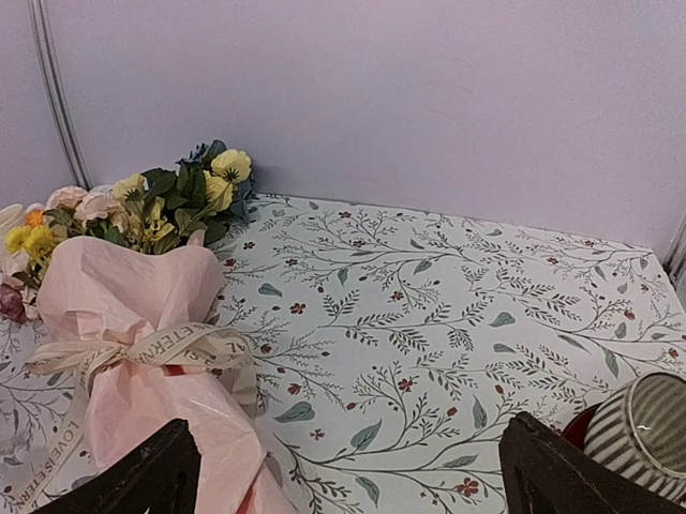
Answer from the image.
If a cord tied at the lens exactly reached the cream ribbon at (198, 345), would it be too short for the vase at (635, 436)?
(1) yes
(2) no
(2)
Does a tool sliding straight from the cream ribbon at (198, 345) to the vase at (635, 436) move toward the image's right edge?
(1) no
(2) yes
(2)
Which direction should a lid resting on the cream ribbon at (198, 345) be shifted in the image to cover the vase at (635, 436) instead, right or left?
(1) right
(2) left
(1)
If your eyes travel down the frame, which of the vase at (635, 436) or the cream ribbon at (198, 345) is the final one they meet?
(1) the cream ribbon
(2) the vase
(2)
